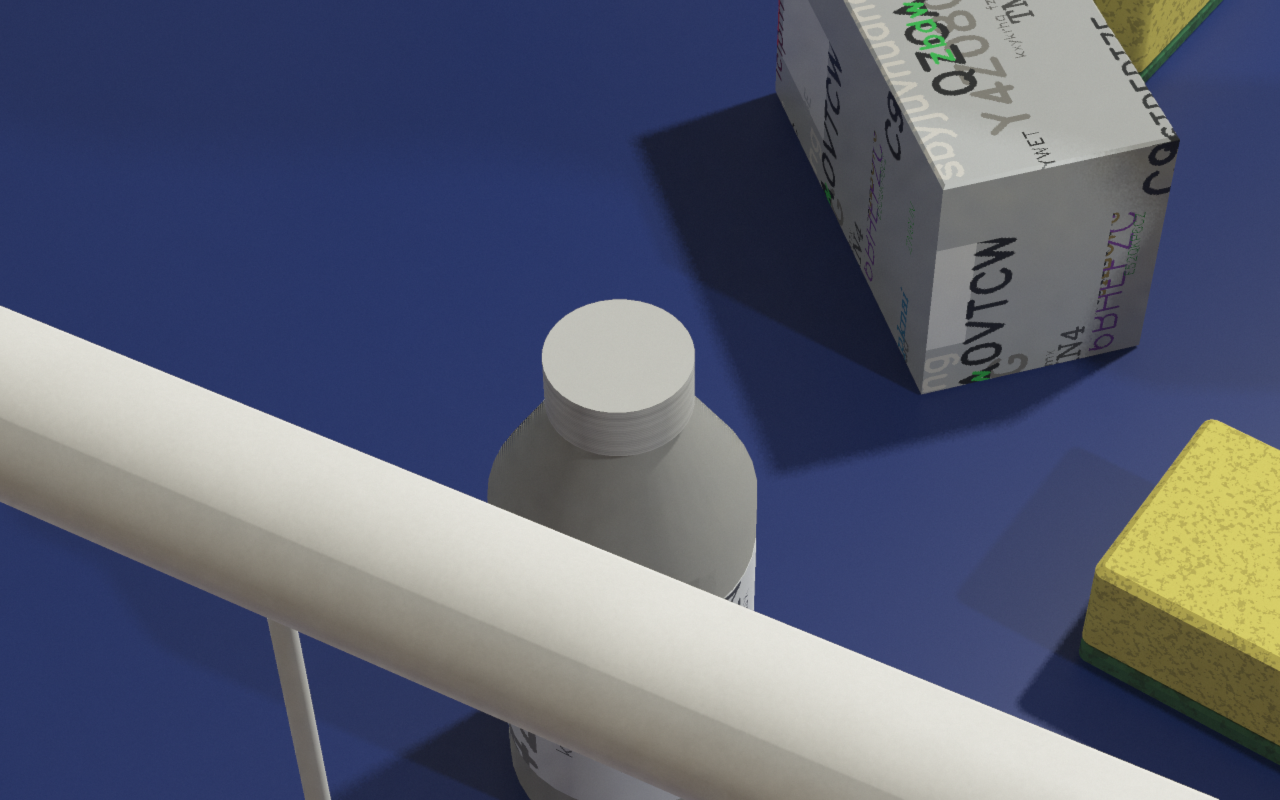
Estimate depth: the box at pixel <983, 173>. No need to be exact. Use a full sentence.

The box at pixel <983, 173> has a depth from the camera of 0.61 meters.

Judge whether point <783, 520> lies more than 1 meter away from the camera.

no

Need depth of point <1030, 223> from the camera. No need to be exact. Use a full sentence.

Seen from the camera, point <1030, 223> lies at a depth of 0.63 meters.

In this picture, how far from the camera is point <290, 418>? No need to be exact. Use a full sentence.

The camera is separated from point <290, 418> by 0.66 meters.

How much distance separates the camera from point <76, 149>? No need to be exact. Use a full sentence.

Point <76, 149> lies at roughly 0.73 meters from the camera.

How far from the camera would you say point <84, 371> is? No need to be exact. Use a full sentence.

In camera coordinates, point <84, 371> has a depth of 0.35 meters.

